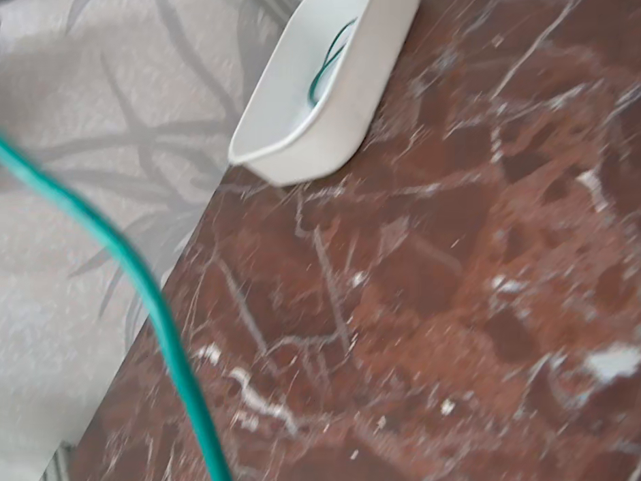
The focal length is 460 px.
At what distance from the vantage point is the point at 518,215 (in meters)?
0.29

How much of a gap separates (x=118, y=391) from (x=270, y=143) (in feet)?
1.18

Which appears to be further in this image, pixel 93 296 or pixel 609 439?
pixel 93 296

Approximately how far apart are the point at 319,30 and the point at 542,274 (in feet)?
1.41

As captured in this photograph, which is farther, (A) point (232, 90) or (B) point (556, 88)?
(A) point (232, 90)

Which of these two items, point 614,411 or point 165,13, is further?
point 165,13

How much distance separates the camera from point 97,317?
64.9cm

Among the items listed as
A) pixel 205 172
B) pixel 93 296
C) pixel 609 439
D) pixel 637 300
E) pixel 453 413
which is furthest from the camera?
pixel 205 172

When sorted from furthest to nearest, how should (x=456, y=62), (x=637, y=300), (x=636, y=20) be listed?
(x=456, y=62), (x=636, y=20), (x=637, y=300)

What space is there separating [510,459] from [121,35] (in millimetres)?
673

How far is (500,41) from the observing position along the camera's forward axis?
1.278 ft

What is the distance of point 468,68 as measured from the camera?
399 millimetres

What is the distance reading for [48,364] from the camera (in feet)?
2.01

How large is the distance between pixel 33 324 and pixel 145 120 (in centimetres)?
32.4

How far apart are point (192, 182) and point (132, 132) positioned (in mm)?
115

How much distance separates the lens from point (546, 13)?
0.37m

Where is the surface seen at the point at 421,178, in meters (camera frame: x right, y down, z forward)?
(0.073, -0.042, 0.369)

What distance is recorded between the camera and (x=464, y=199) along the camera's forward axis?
0.33 m

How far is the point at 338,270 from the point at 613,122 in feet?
0.64

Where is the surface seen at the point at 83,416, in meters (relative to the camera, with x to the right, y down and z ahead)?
(-0.366, 0.253, 0.646)

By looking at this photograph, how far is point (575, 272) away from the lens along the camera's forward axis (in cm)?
25.2

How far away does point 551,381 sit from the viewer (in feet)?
0.76

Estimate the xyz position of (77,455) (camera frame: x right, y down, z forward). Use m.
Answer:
(-0.330, 0.273, 0.565)
